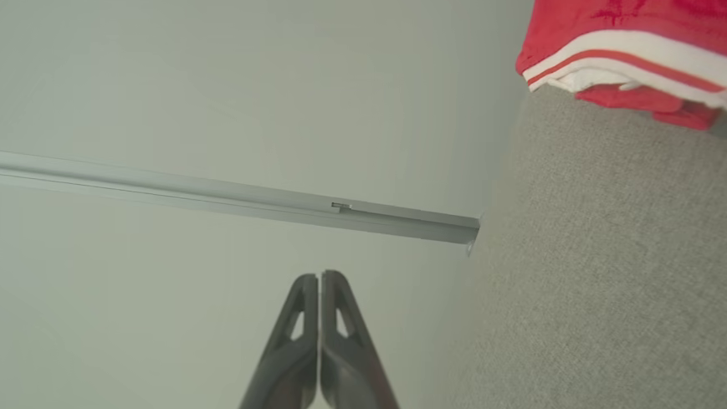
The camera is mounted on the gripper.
[request] Distance from camera to the point at (x=489, y=268) minus distance to the point at (x=590, y=303): what is it?
[1] 75 millimetres
[2] 158 millimetres
[reply] [2] 158 millimetres
[request] How far from the camera would you say the point at (x=156, y=297) is?
[1] 1271 millimetres
[2] 763 millimetres
[reply] [2] 763 millimetres
[request] Depth reading at the point at (x=614, y=26)?
[1] 284 millimetres
[2] 192 millimetres
[reply] [2] 192 millimetres
[request] For this image, is the camera closer to the point at (x=491, y=5) or not, when compared with the point at (x=381, y=304)?
[1] Yes
[2] No
[reply] [1] Yes
[request] Estimate the distance that separates the point at (x=489, y=268) and the point at (x=590, y=303).
[1] 66 millimetres
[2] 158 millimetres
[3] 102 millimetres
[4] 244 millimetres
[reply] [2] 158 millimetres
[request] What's the camera depth reading for the point at (x=592, y=392)?
[1] 141 millimetres
[2] 384 millimetres
[3] 86 millimetres
[4] 233 millimetres
[reply] [4] 233 millimetres
